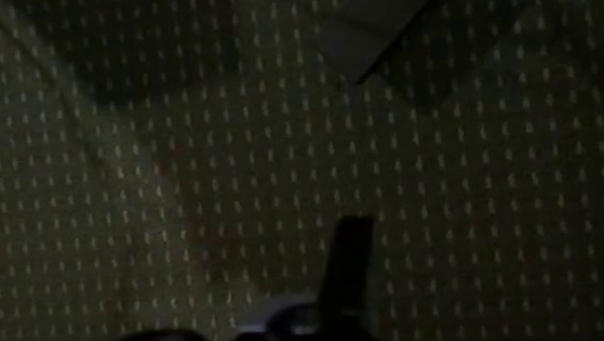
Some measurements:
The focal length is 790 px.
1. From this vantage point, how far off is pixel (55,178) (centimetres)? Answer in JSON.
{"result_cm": 107.9}
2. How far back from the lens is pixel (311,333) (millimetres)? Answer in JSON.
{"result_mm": 117}
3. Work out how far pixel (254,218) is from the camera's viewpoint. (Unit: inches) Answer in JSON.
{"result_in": 38.3}
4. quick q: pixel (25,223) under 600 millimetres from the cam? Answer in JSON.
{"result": false}
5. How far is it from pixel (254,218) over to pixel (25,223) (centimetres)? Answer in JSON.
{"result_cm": 32.3}
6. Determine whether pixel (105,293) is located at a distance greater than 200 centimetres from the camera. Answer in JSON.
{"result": false}
